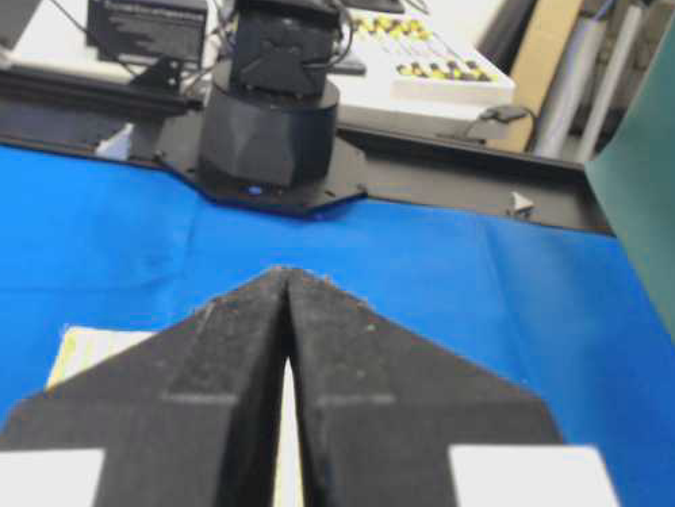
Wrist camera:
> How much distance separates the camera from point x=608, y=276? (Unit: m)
About 0.742 m
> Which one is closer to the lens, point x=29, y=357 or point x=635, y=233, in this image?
Point x=29, y=357
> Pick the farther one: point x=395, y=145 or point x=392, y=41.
Point x=392, y=41
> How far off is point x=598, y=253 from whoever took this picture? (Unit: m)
About 0.774 m
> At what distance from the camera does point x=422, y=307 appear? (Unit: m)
About 0.646 m
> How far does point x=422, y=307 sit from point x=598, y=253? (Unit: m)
About 0.212 m
